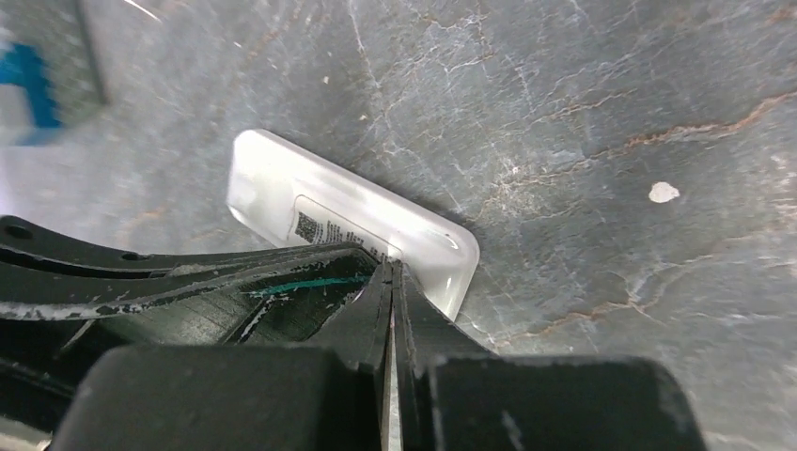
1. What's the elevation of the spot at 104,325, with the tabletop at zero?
3.6 inches
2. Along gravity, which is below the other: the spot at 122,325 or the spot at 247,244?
The spot at 247,244
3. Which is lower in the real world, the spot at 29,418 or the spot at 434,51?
The spot at 434,51
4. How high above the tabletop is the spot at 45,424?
4.2 inches
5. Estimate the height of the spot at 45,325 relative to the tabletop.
4.0 inches
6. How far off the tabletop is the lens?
5.3 inches
